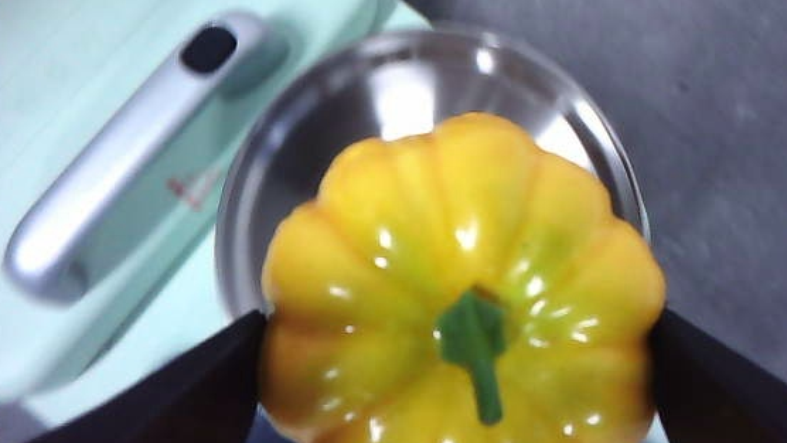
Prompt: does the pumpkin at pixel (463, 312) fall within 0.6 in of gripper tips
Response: No.

